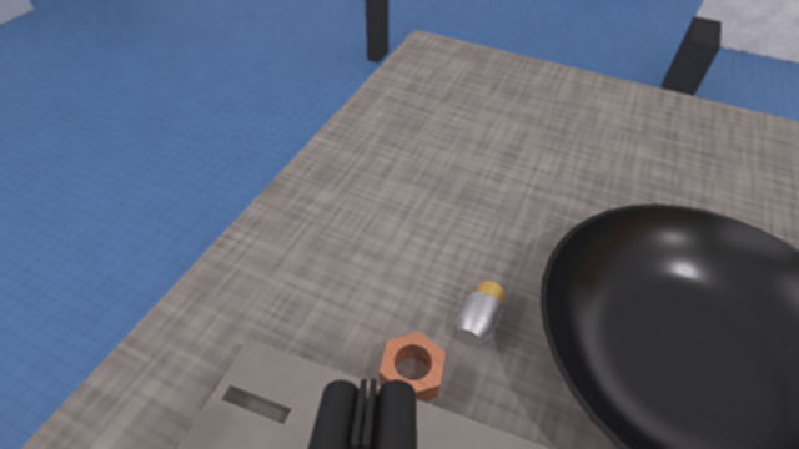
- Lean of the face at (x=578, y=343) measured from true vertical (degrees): 57
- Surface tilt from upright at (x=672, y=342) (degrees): 90
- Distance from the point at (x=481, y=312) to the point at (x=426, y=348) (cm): 3.7
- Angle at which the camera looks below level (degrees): 48
